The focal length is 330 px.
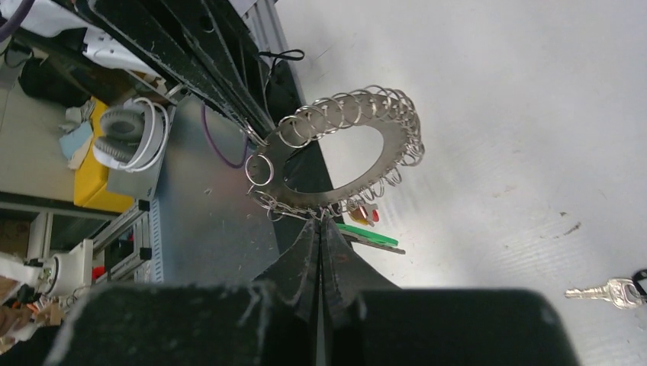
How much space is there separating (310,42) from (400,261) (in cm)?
41.1

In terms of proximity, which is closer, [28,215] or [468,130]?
[468,130]

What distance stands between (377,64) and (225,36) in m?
0.31

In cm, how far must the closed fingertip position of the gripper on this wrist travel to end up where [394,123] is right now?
11.4

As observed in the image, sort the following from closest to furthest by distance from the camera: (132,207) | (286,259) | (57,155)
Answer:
(286,259), (132,207), (57,155)

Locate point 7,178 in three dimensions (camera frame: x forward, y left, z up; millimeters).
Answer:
(2035, 1975, 44)

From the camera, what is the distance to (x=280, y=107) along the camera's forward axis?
551 mm

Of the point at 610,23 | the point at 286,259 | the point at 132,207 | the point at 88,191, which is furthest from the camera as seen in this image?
the point at 88,191

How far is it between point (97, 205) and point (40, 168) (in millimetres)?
428

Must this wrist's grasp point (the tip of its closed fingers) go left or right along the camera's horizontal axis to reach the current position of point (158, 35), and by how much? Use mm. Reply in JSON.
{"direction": "left", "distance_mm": 97}

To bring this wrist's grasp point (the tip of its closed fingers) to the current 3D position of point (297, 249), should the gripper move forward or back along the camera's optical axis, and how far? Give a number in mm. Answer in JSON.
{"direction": "back", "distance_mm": 45}

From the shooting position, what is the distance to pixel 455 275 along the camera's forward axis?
0.36 meters

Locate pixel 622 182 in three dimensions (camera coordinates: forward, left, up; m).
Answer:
(0.299, -0.273, 0.003)

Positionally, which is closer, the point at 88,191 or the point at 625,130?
the point at 625,130

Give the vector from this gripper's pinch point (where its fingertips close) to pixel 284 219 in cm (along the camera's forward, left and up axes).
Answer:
(37.9, 6.2, -3.7)

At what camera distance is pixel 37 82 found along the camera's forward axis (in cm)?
225.8

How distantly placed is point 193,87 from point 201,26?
0.04 metres

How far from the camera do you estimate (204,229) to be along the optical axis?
2.140 ft

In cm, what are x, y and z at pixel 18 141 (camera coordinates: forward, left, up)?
(216.2, 202.4, 29.4)

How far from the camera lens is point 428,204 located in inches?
15.71

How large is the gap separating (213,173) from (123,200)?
2.02 meters

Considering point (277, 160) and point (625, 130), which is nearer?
point (277, 160)

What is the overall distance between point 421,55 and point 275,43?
0.32 metres

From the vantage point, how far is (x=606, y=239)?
11.70 inches

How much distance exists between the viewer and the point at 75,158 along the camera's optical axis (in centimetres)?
229.8

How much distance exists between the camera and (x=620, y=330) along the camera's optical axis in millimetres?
280

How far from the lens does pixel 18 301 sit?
79.0cm
